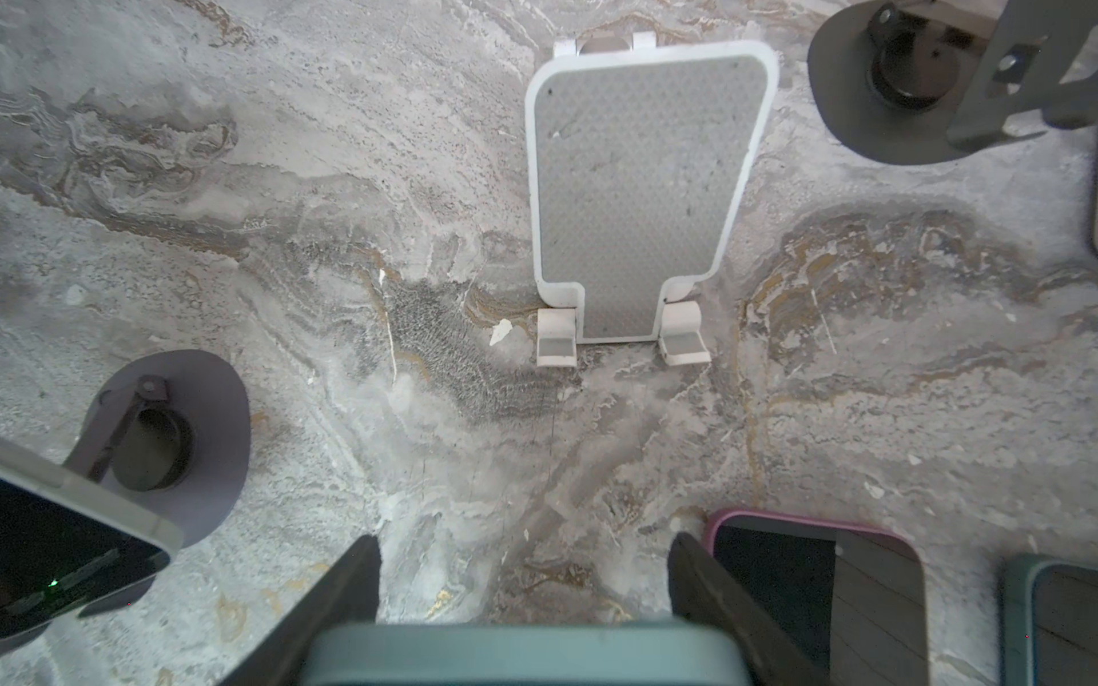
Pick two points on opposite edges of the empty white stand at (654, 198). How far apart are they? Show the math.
Physical size ≈ 6.5 cm
Edge pixels: (529, 201), (741, 197)
Size in the image = sqrt((741 - 529)^2 + (201 - 197)^2) = 212 px
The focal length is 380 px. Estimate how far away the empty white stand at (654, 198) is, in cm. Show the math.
Distance = focal length * physical size / size in the image = 380 * 6.5 / 212 = 11.7 cm
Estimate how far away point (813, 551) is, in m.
0.138
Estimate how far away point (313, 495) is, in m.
0.164
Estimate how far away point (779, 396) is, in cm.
15.6
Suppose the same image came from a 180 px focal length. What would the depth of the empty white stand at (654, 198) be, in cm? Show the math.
Distance = focal length * physical size / size in the image = 180 * 6.5 / 212 = 5.5 cm
